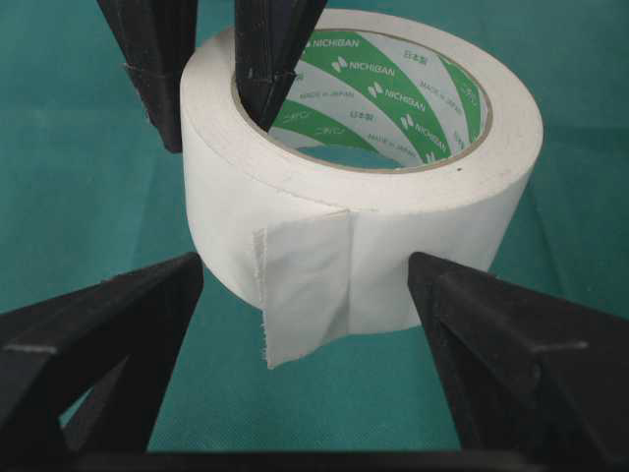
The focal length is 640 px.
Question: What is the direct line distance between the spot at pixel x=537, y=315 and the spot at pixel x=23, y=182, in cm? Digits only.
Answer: 40.5

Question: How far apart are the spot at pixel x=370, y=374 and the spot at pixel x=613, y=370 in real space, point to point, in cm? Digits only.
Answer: 26.4

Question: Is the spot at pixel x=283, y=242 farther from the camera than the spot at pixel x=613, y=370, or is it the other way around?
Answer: spot at pixel x=283, y=242

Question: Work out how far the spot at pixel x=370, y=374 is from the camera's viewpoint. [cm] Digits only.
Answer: 33.6

